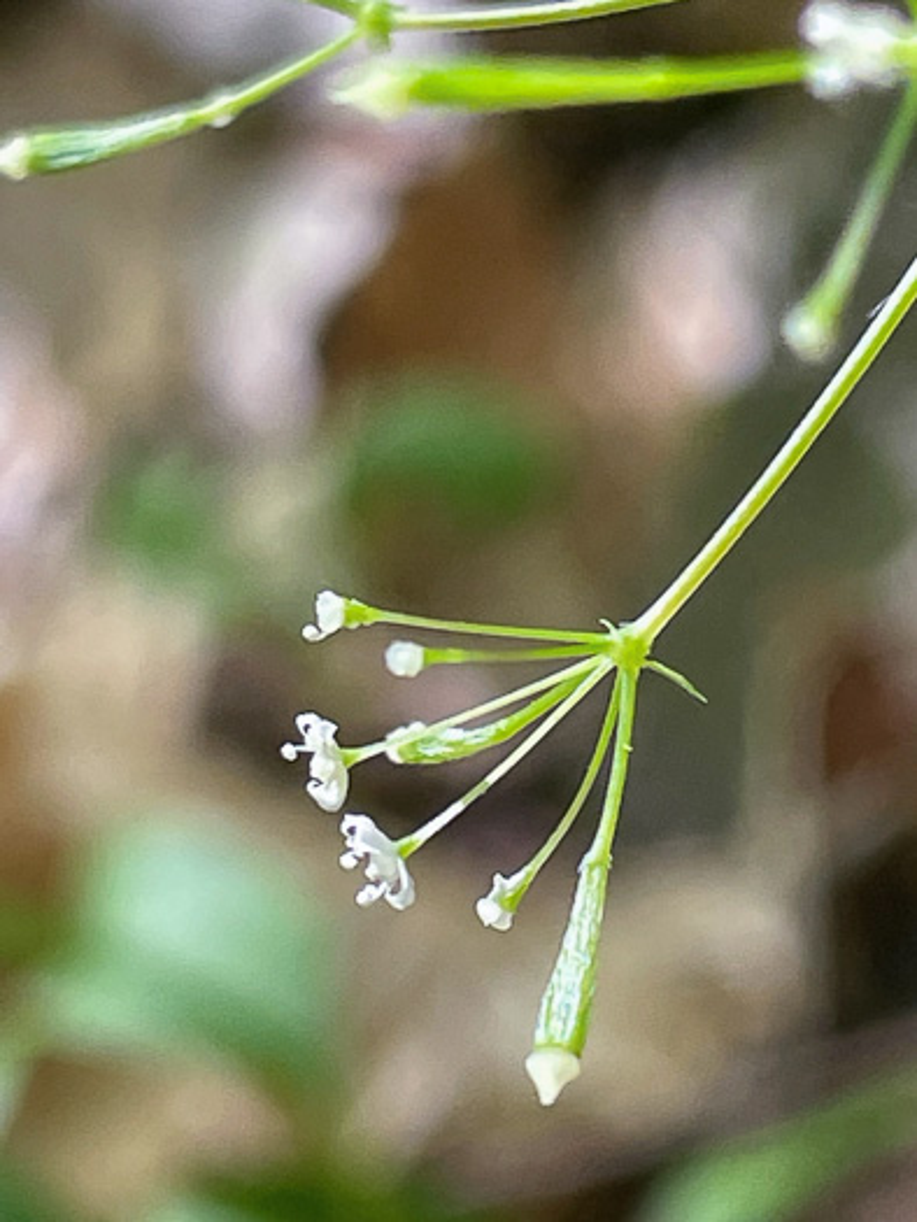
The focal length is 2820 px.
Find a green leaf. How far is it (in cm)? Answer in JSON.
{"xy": [196, 957], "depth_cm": 16.3}
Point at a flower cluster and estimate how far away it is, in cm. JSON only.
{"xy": [482, 736], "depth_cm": 7.6}
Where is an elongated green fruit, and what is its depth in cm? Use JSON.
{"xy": [559, 80], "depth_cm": 6.4}
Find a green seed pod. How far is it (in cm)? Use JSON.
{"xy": [571, 988], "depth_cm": 7.3}
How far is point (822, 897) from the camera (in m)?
0.191
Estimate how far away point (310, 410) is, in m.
0.223
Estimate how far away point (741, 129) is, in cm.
22.7
